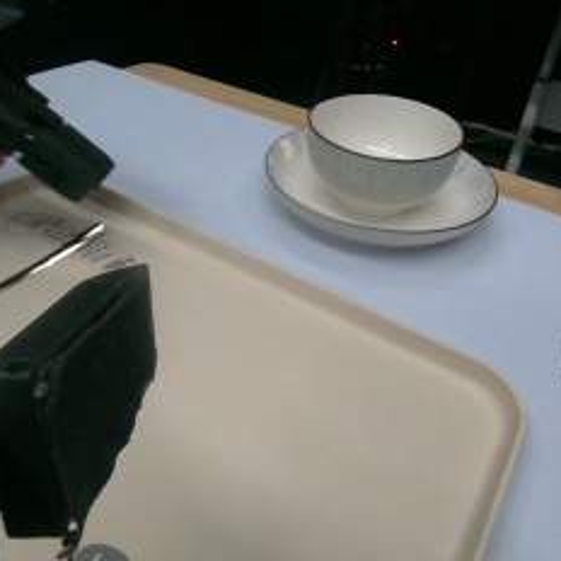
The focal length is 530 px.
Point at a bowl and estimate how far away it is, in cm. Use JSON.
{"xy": [383, 139], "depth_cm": 42.6}
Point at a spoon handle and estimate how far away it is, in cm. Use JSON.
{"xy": [90, 233], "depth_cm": 36.1}
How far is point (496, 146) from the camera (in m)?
2.017
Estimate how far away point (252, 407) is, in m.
0.260
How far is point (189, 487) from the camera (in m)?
0.225
